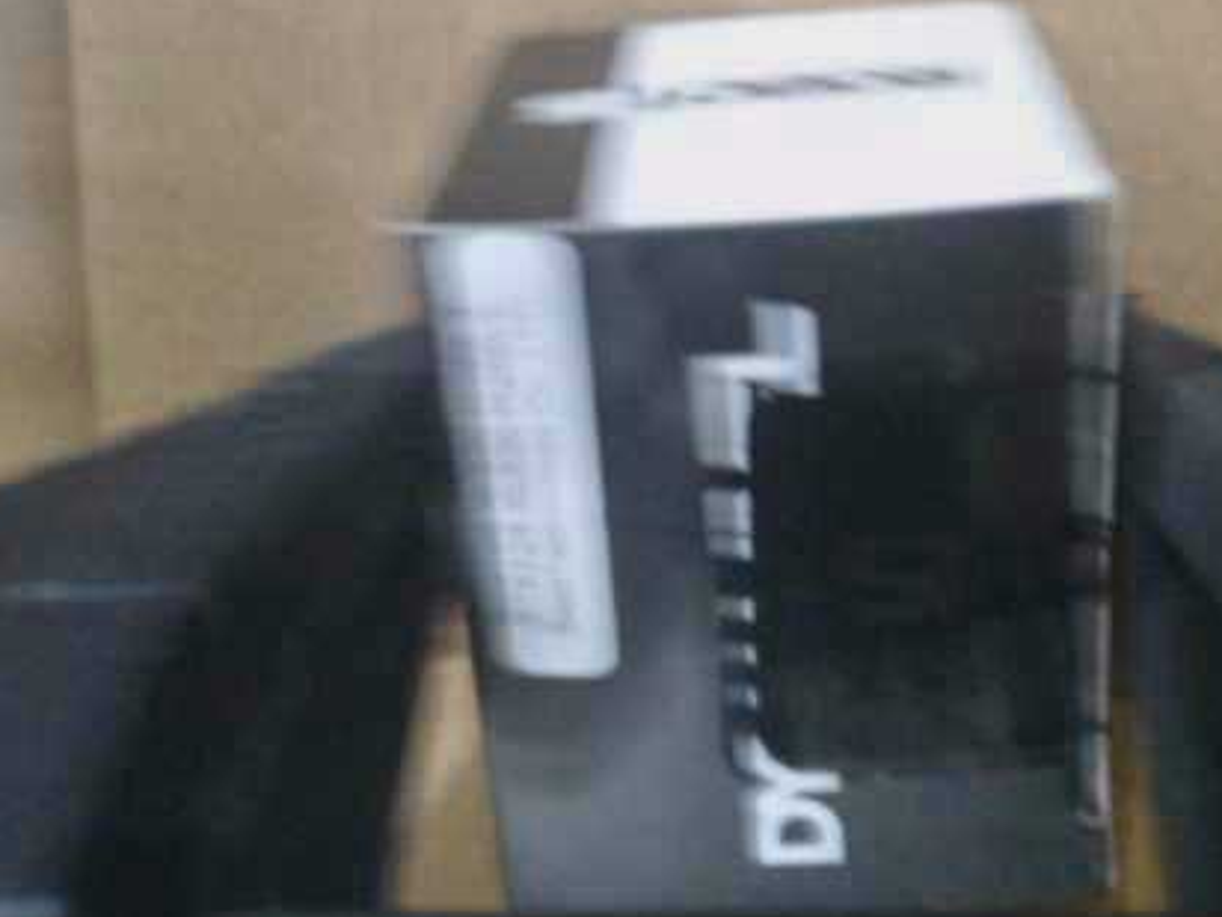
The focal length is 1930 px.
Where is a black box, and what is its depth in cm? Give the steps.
Location: (769, 277)
Edges: (462, 476), (1111, 449)
Apparent size = √((1111 − 462)² + (476 − 449)²) = 650 px
True size ≈ 4.3 cm
Distance from the camera = focal length × true size ÷ apparent size = 1930 × 4.3 ÷ 650 = 12.8 cm
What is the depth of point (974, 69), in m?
0.15
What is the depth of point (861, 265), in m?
0.12
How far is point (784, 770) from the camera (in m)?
0.14
